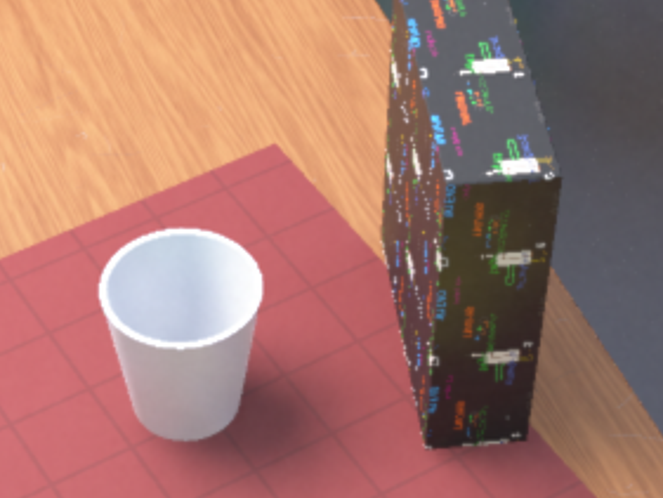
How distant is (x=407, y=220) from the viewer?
3.905 feet

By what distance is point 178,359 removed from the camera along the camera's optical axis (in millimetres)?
1128

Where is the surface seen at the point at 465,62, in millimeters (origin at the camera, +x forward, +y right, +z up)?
(1109, 71, 98)

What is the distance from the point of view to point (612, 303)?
228.2cm

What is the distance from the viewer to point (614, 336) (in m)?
2.249

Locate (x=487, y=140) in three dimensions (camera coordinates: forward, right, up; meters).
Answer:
(1.067, 0.079, 0.055)

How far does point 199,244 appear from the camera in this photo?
46.51 inches

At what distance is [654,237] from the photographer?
235.4cm

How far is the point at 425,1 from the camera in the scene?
45.03 inches

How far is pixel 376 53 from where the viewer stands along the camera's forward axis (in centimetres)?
143.4

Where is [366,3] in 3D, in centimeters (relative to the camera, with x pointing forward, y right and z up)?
(147.1, 2.5, 17.1)

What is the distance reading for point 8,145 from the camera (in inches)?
53.70
